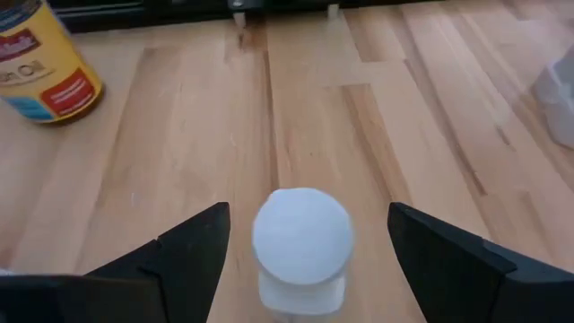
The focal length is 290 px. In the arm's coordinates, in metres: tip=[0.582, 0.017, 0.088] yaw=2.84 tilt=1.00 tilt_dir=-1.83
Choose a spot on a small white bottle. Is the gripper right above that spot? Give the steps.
Small white bottle: at (302, 243)
Going straight down, the gripper lands at: (312, 217)
Offset right in the image ≈ -0.004 m
Offset up in the image ≈ -0.010 m
Image right, in the arm's axes = (cos(yaw), sin(yaw)) = (cos(2.84), sin(2.84)) = (-0.955, 0.297)
Image up, in the arm's axes = (-sin(yaw), cos(yaw)) = (-0.297, -0.955)
Move = offset right * image right + offset up * image up = -0.004 * (-0.955, 0.297) + (-0.010) * (-0.297, -0.955) = (0.007, 0.008) m
Target = tip + move = (0.582, 0.017) + (0.007, 0.008) = (0.589, 0.025) m
Length of the move = sqrt(0.007^2 + 0.008^2) = 0.011 m
Lined up (within 0.02 m)? 0.011 < 0.02, so yes
